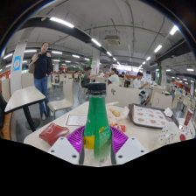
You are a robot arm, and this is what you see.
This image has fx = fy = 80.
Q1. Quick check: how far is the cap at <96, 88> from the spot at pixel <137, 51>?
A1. 6834 mm

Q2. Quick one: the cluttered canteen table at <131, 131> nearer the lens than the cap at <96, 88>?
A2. no

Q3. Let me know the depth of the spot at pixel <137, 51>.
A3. 4810 mm

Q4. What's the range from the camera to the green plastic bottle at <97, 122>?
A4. 99 mm

